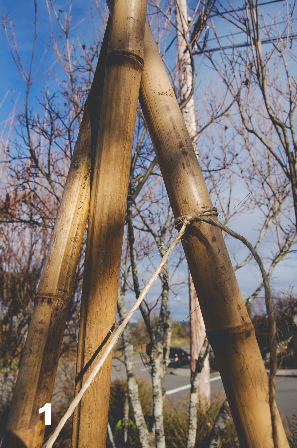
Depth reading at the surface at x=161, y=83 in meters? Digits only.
0.705
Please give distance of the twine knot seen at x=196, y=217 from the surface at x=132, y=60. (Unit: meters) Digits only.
0.335
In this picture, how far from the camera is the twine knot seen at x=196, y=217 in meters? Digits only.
0.643
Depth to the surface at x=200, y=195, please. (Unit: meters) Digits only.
0.663
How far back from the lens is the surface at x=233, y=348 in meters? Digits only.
0.619
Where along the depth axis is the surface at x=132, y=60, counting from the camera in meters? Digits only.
0.690
